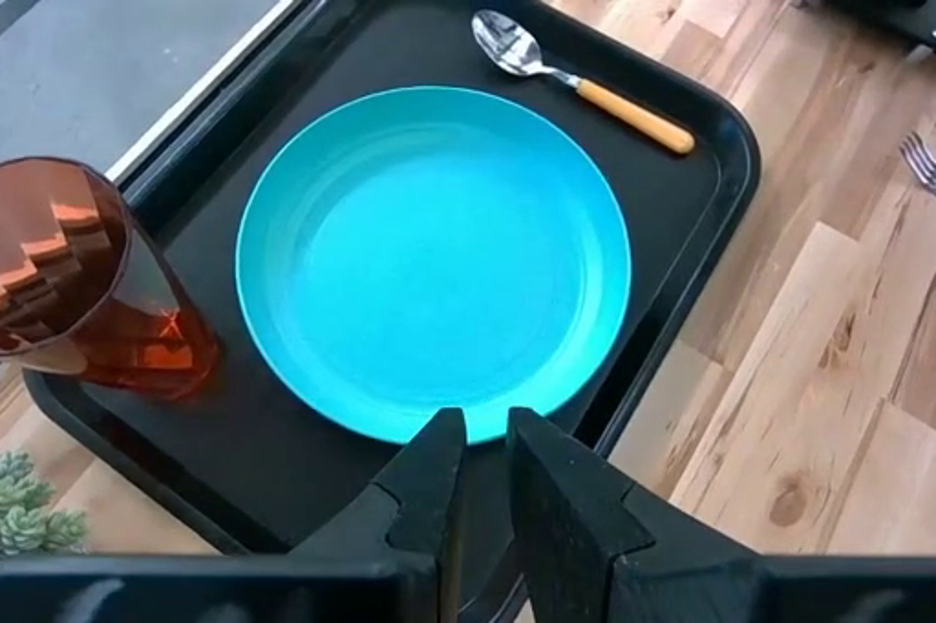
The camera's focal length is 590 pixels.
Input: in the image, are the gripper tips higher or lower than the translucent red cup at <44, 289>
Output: The gripper tips are lower in the image.
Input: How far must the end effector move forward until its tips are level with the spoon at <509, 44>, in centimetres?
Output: 41.3 cm or so.
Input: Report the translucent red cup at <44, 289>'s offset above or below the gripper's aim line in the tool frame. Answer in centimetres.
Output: In the tool frame, the vertical correction needed to align with the translucent red cup at <44, 289> is 2.4 cm down.
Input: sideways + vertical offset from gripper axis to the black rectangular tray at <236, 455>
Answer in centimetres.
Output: Move the gripper 13.6 cm to the left and 14.1 cm down.
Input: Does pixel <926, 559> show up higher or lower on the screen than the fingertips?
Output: Pixel <926, 559> is lower in the picture.
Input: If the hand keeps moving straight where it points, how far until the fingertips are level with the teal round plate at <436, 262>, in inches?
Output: 12.1 in along the approach axis.
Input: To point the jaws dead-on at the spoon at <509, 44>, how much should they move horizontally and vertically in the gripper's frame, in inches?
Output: To line the gripper up with the spoon at <509, 44> in its own frame, it should move 1.7 in to the right and 4.4 in up.
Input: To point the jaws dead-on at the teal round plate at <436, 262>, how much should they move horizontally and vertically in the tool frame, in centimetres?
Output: The in-plane displacement from the gripper axis to the teal round plate at <436, 262> amounts to 1.2 cm to the left and 3.8 cm down.
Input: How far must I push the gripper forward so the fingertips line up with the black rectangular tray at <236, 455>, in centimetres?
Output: Something like 22.3 cm.
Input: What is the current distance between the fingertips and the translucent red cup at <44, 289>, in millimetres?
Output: I estimate 280 mm.
